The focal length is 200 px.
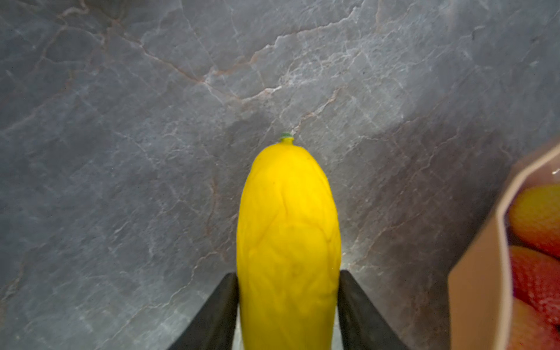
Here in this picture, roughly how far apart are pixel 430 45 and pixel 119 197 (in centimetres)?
20.2

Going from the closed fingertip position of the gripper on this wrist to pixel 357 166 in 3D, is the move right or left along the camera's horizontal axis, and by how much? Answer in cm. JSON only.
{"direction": "right", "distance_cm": 4.7}

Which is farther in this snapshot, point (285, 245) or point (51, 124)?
point (51, 124)

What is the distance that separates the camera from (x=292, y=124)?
0.378ft

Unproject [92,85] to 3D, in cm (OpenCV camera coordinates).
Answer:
(-9.7, -4.2, 10.0)

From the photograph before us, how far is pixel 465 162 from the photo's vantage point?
132mm

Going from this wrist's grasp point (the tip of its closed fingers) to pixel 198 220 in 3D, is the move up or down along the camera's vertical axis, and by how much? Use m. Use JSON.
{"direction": "up", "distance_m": 0.026}

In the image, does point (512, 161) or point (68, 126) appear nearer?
point (68, 126)

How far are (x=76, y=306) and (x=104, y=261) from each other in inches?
1.03

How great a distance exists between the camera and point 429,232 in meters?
0.13

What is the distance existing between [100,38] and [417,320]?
0.801 feet

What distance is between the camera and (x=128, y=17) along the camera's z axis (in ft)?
0.33

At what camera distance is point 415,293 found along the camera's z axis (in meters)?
0.13

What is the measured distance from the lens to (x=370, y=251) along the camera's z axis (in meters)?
0.13

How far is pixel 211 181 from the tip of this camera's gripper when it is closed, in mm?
63

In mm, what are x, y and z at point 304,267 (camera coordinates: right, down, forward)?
(8, 32, 71)

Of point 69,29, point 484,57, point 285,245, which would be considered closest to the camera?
point 285,245

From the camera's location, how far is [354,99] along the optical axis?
0.393 feet

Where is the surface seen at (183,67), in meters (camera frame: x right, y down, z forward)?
(-0.054, -0.052, 0.106)

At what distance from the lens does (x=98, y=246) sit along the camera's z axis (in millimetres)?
104

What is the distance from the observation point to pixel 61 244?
0.335ft

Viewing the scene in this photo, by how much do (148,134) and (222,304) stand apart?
8.7cm

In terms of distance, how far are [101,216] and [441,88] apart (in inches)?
8.38

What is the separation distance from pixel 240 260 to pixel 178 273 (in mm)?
54

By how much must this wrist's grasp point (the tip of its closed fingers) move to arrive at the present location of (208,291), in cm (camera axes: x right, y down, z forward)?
(-4.2, 1.3, 1.9)

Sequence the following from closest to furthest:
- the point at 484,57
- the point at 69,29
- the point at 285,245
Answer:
the point at 285,245
the point at 69,29
the point at 484,57
